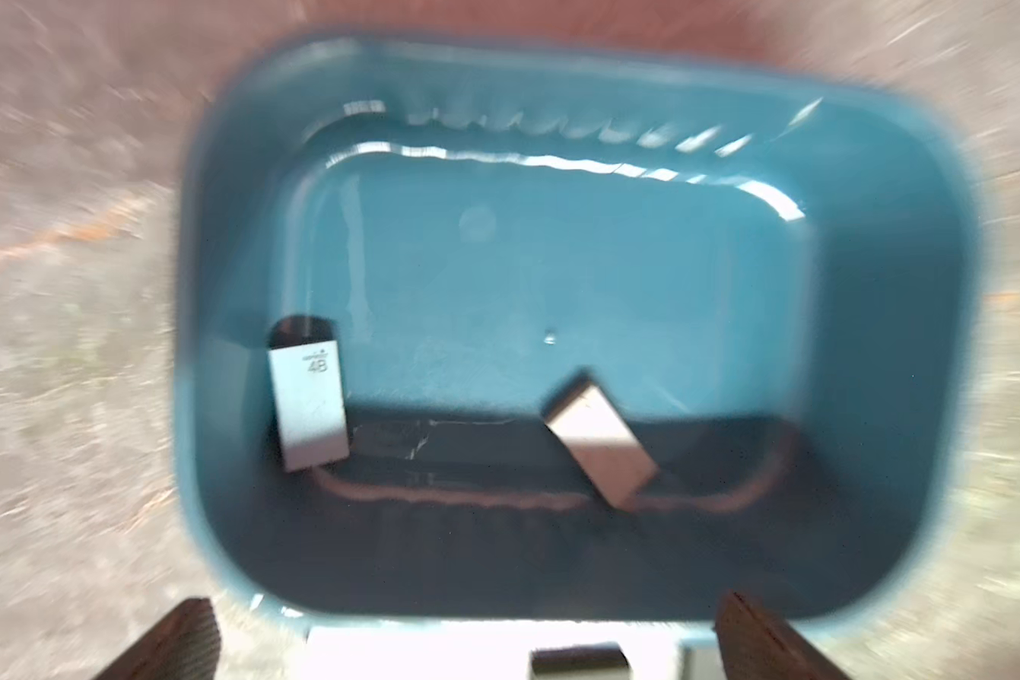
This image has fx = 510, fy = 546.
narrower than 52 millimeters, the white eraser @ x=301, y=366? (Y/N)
Y
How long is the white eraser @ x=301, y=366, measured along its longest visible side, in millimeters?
44 millimeters
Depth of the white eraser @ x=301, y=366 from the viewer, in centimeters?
19.4 centimeters
